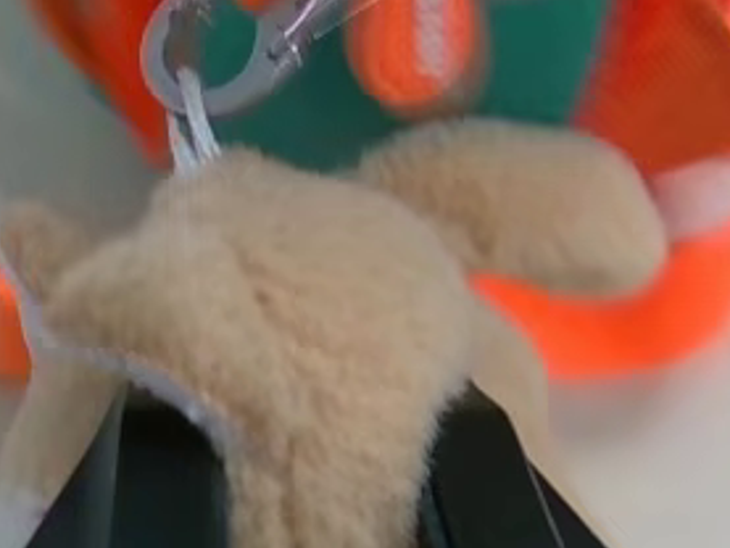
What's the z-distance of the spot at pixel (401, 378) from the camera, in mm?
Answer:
71 mm
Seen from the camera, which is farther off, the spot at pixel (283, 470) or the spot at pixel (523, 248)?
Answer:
the spot at pixel (523, 248)
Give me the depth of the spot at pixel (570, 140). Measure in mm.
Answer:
110 mm
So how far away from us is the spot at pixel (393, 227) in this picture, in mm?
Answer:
82 mm
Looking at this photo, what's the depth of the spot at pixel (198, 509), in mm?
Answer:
62 mm
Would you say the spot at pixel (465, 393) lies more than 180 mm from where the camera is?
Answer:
no
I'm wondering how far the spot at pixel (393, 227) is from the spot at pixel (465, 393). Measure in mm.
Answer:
14 mm
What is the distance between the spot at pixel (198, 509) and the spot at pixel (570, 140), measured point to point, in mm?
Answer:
64 mm
